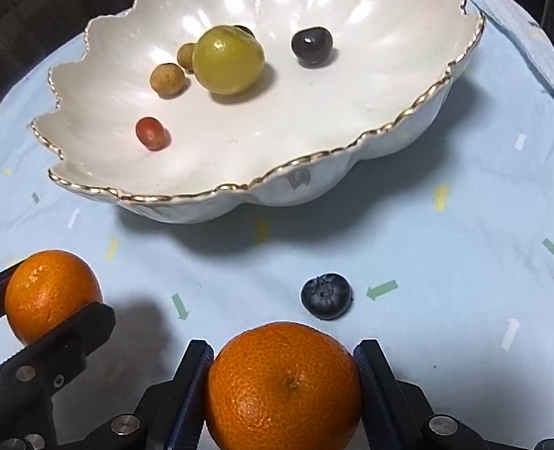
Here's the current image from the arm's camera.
* **the blueberry seen at (327, 296) depth from viewpoint (meters):** 0.169
* **pixel (494, 148) depth from viewpoint (meters):** 0.196
* **pixel (264, 32) depth from viewpoint (meters):** 0.300
* **pixel (137, 152) depth from viewpoint (meters):** 0.251
* **pixel (194, 314) depth from viewpoint (meters):** 0.192
* **pixel (63, 149) depth from viewpoint (meters):** 0.207
* **shallower of pixel (481, 396) and pixel (417, 91):** pixel (481, 396)
